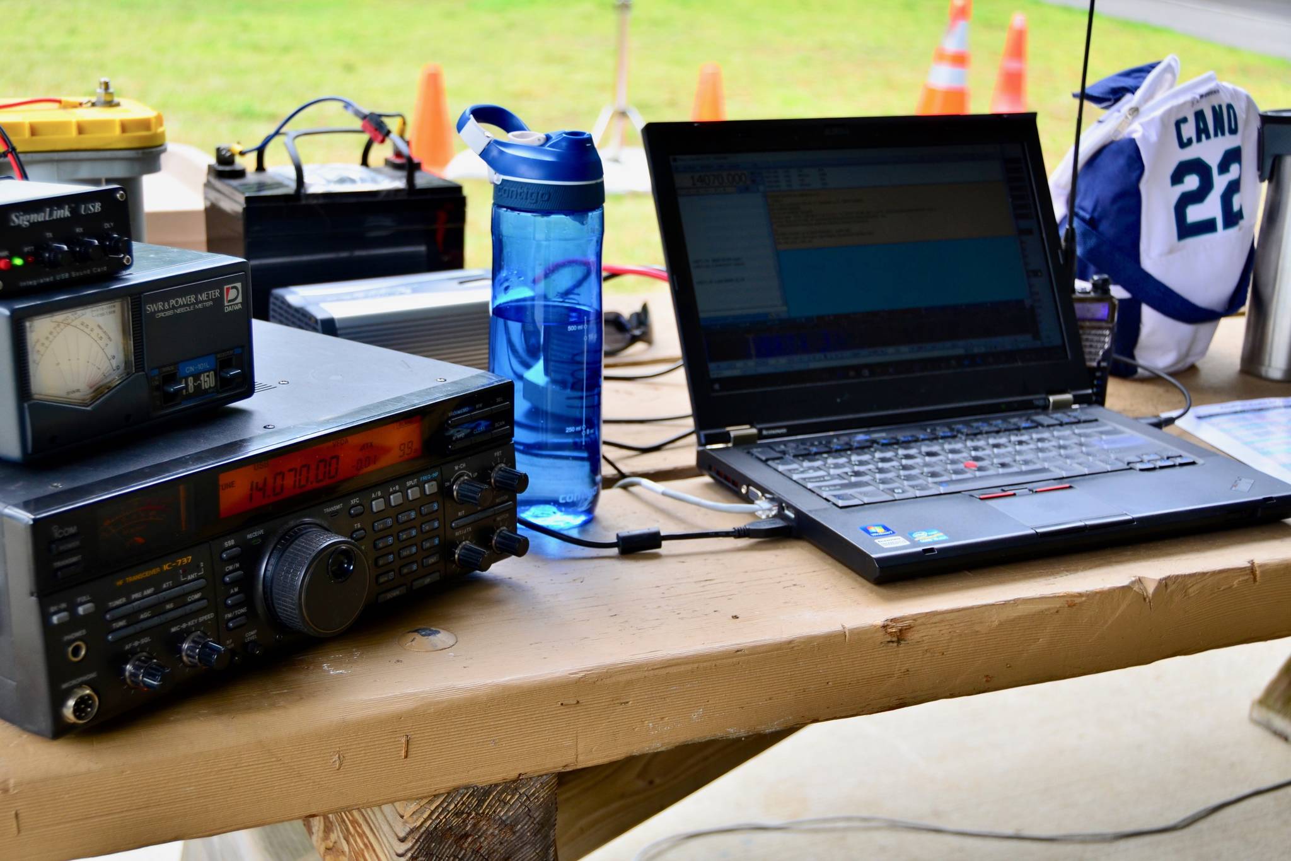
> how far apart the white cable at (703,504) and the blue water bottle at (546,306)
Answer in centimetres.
16.1 centimetres
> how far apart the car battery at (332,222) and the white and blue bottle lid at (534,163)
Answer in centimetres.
31.7 centimetres
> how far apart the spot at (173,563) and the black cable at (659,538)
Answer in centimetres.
33.2 centimetres
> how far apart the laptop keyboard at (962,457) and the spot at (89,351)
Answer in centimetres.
58.5 centimetres
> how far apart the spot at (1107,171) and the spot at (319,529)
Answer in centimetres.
81.6 centimetres
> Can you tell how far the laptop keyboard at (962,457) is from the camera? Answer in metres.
1.318 metres
